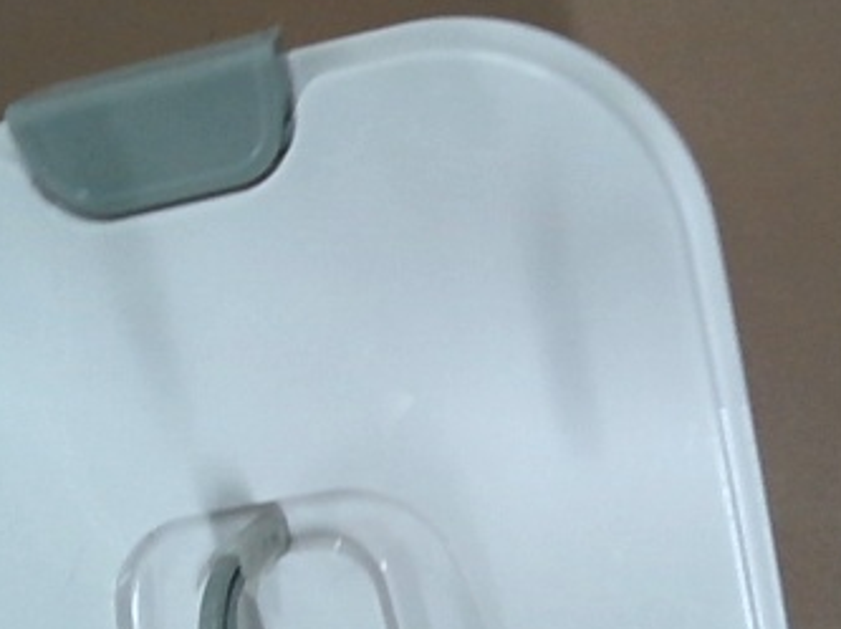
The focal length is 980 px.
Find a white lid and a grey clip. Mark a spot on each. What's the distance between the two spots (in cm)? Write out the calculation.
White lid: pixel (460, 319), depth ≈ 22.2 cm
Grey clip: pixel (193, 125), depth ≈ 21.2 cm
Gap in the image plane ≈ 7.1 cm
Depth gap = 22.2 − 21.2 = 1.0 cm
Straight-line distance = √(gap in the image plane² + depth gap²) = √(7.1² + 1.0²) = 7.2 cm
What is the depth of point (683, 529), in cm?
22.7
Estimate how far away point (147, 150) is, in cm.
21.5
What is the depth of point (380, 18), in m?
0.357
